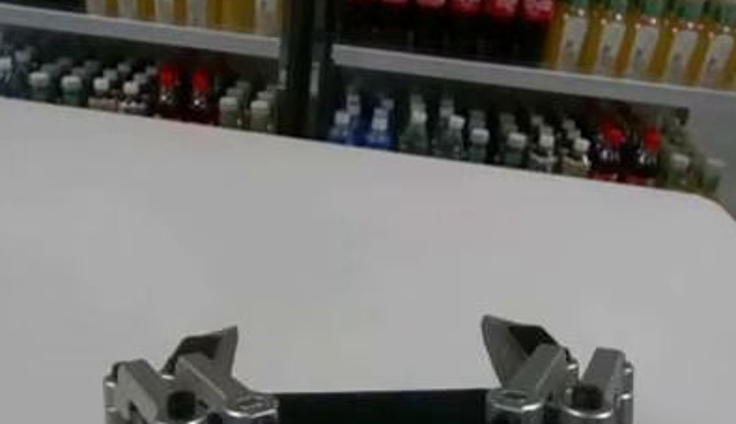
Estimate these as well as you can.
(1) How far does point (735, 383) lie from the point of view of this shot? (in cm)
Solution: 37.7 cm
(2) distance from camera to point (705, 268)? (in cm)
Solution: 49.3 cm
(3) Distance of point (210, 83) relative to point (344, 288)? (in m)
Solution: 1.071 m
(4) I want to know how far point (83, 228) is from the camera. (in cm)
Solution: 43.3 cm
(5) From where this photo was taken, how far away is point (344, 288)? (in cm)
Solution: 41.0 cm
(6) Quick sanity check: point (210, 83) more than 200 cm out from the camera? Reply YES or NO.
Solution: NO
